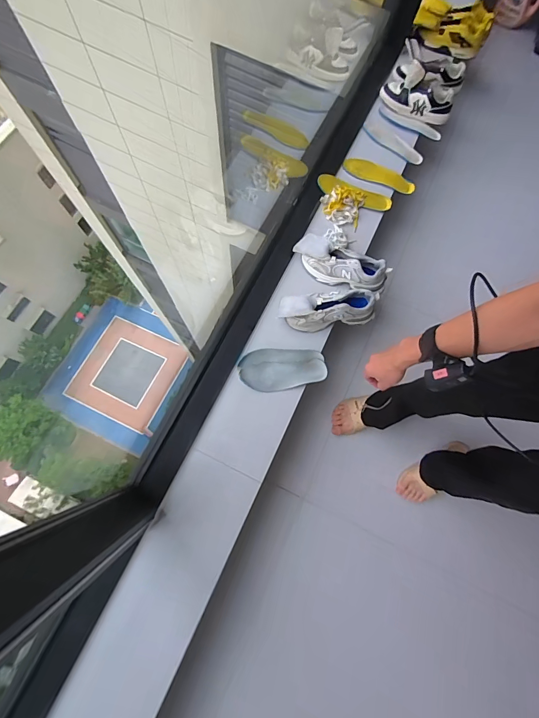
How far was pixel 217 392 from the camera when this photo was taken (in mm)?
1052

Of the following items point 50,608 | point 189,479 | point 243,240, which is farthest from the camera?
point 243,240

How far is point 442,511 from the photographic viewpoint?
1.34 metres

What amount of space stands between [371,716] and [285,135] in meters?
2.10

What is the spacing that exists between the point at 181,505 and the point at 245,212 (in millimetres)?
906

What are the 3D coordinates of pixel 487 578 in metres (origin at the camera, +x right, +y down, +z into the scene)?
(0.742, 0.729, 1.263)

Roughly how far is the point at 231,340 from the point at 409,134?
1.03 m

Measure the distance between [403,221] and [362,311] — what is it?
2.162 ft

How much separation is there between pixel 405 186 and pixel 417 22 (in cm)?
78.0

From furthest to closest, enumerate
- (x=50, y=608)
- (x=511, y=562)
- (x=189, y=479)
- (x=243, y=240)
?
(x=511, y=562)
(x=243, y=240)
(x=189, y=479)
(x=50, y=608)

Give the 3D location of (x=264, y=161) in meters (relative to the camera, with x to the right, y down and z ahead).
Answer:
(-0.015, -0.713, 1.183)

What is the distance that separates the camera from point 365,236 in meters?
1.16

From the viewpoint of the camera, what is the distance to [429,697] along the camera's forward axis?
135.1 centimetres

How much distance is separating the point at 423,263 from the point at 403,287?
0.14 metres

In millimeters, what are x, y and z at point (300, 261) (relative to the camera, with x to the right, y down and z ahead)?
(104, -330, 1122)

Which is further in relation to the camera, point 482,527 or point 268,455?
point 482,527

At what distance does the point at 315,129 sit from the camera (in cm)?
124.4

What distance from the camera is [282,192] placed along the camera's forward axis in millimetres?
1149

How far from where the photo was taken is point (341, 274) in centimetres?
107.8

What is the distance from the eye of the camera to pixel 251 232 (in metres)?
1.13

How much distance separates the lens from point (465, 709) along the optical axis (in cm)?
135.0

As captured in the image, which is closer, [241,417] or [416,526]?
[241,417]
